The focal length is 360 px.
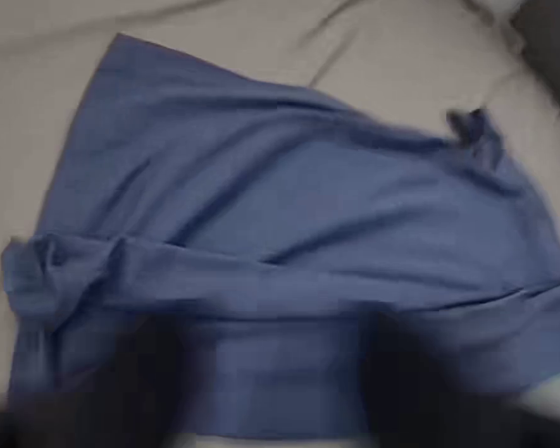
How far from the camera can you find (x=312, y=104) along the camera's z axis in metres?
0.36

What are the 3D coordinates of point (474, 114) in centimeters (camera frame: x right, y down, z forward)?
(32.3, -16.8, 51.6)

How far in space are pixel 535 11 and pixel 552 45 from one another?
19.1 centimetres

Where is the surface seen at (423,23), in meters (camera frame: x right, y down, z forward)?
(0.326, -0.435, 0.672)

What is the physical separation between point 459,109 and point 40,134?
1.912ft

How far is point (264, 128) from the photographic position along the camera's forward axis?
0.32 m

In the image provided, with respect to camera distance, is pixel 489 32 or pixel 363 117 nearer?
pixel 363 117

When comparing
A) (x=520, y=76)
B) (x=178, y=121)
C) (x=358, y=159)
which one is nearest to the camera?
(x=178, y=121)

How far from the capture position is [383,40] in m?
0.53

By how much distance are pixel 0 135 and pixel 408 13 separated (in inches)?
30.81

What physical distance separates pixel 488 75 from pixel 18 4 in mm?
905

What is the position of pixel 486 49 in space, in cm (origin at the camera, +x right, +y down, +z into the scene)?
(58.8, -46.2, 81.5)

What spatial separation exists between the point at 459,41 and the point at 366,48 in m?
0.43

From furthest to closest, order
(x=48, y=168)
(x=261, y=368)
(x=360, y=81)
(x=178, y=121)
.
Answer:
(x=360, y=81)
(x=178, y=121)
(x=48, y=168)
(x=261, y=368)

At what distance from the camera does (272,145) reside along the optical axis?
311 millimetres

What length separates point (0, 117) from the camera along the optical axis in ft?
0.72

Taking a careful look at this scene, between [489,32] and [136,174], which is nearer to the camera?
[136,174]

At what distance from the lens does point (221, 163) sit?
0.28m

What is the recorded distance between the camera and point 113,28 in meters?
0.30

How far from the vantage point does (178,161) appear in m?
0.27

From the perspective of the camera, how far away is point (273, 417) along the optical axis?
0.418 ft

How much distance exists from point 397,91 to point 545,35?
3.680 feet

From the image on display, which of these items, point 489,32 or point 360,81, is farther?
point 489,32
